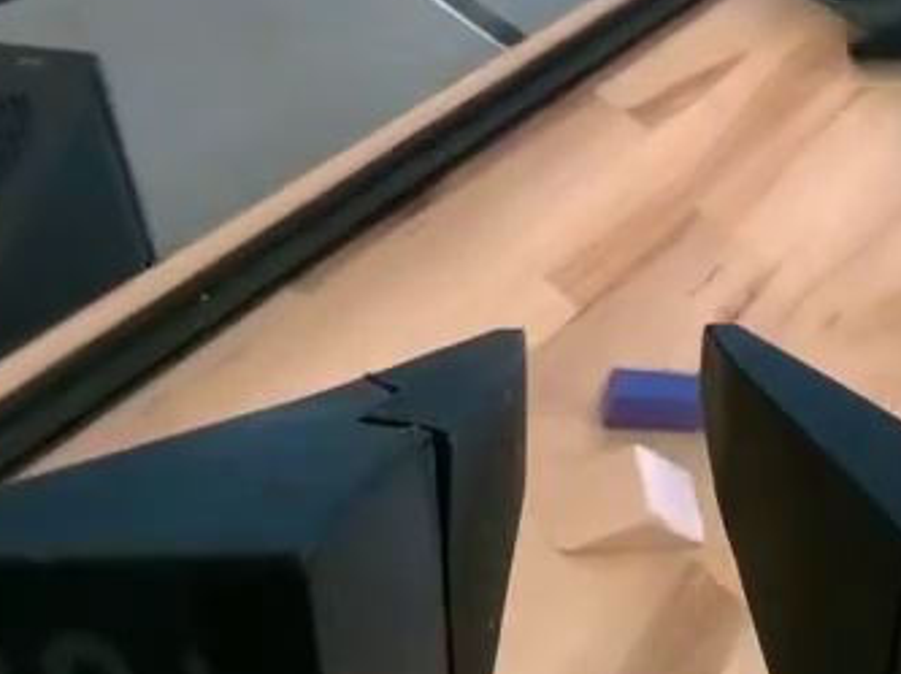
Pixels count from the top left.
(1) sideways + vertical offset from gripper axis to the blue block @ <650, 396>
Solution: right by 0.04 m, down by 0.13 m
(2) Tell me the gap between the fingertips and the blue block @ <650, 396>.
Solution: 0.25 m
